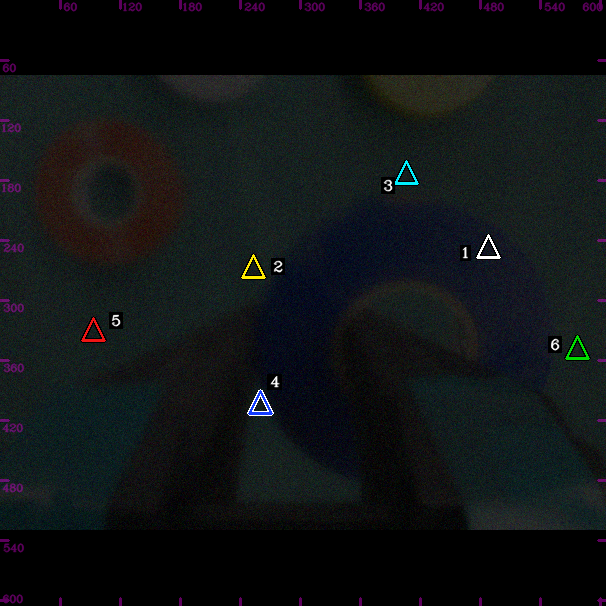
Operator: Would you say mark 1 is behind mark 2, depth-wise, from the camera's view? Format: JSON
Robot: {"estimate": false}
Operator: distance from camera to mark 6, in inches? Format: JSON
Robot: {"estimate_in": 13.7}
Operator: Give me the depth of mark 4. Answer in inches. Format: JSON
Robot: {"estimate_in": 13.5}
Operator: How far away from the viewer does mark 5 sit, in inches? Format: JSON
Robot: {"estimate_in": 13.3}
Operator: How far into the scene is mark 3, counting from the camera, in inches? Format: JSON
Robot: {"estimate_in": 13.3}
